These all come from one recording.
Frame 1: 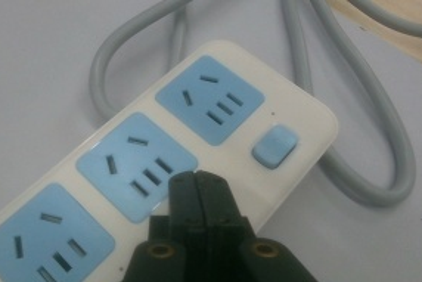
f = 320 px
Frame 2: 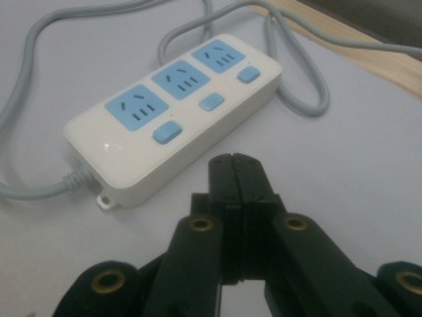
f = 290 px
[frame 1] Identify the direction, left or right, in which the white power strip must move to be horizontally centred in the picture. Right.
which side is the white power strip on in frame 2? Left.
